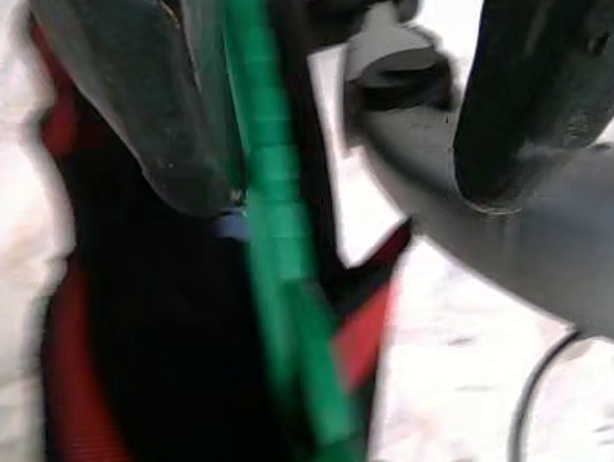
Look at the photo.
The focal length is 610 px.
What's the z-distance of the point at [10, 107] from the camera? 0.770 meters.
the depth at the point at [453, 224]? 0.348 meters.
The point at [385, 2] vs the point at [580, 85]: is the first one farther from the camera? Yes.
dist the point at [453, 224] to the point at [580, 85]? 0.286 meters.
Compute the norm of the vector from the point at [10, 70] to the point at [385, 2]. 0.456 meters.
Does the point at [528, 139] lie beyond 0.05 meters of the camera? Yes.
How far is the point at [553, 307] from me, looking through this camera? 0.305 meters.
